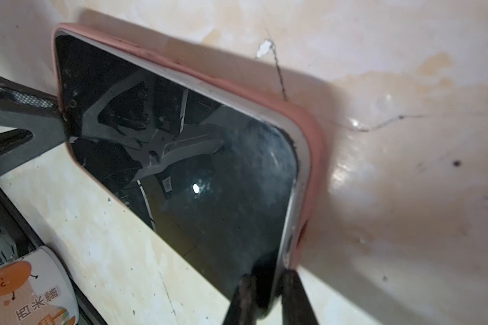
left/right + up/down from the gripper axis to the pink phone case near (x=318, y=140)
Reply in plain English.
Answer: 2 centimetres to the right and 5 centimetres up to line up with the pink phone case near (x=318, y=140).
Is the orange-printed can near (x=13, y=309) found on the right side of the jaws from the camera's view?
Answer: No.
How far in the gripper's pointing direction does the orange-printed can near (x=13, y=309) lie beyond the fingertips? Answer in a sentence.
Answer: The orange-printed can near (x=13, y=309) is 7 centimetres ahead.
